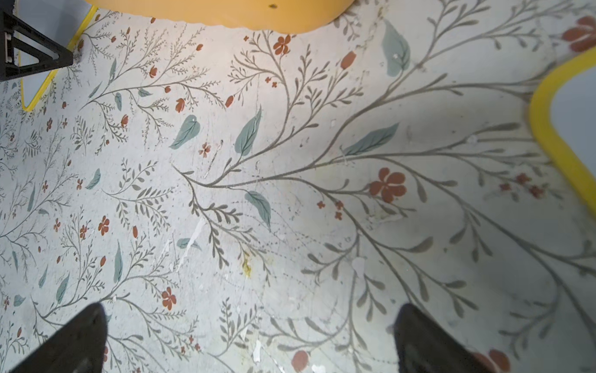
is the spot at pixel [238, 66] closer than 0.1m to the camera -> No.
Please tell me the depth of the spot at pixel [246, 361] as seen from the camera. -> 0.17m.
Depth of the spot at pixel [507, 231] from the viewer? -> 0.13m.
